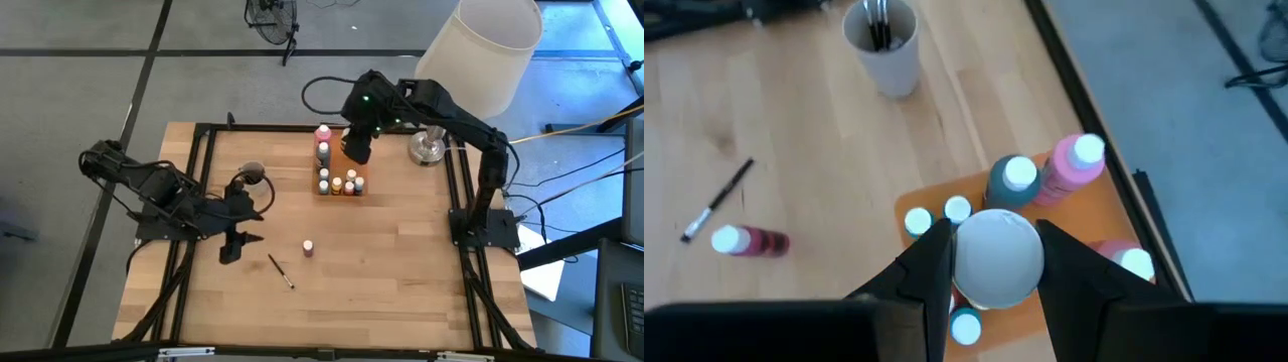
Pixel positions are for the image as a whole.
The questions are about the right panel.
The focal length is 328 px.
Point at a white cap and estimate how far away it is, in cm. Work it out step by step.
Pixel: (996, 255)
Opposite edges: (998, 209), (998, 309)
Size in pixels = 309 - 209 = 100 px
Physical size ~ 2.8 cm
Depth = focal length * physical size / size in pixels = 328 * 2.8 / 100 = 9.2 cm
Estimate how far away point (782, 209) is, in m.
0.436
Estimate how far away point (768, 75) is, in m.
0.489
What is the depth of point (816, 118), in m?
0.472
